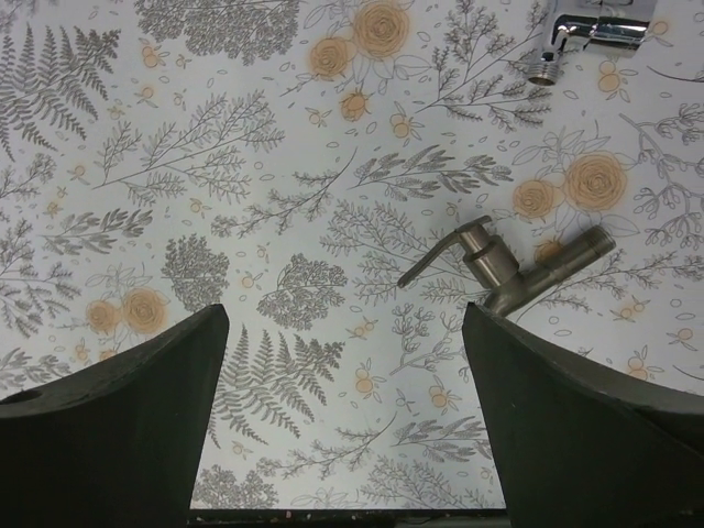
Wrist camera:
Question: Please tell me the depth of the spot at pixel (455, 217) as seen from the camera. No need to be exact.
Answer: 31 centimeters.

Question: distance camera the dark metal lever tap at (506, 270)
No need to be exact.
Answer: Maybe 28 centimeters.

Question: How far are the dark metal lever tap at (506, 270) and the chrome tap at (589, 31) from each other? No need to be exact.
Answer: Somewhere around 15 centimeters.

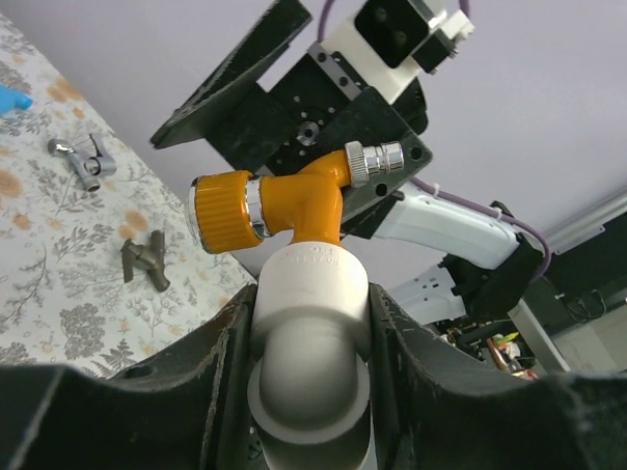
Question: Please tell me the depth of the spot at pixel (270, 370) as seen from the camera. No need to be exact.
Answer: 11 centimeters.

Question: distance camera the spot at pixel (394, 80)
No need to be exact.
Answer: Maybe 27 centimeters.

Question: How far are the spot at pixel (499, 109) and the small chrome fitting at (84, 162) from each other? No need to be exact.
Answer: Somewhere around 67 centimeters.

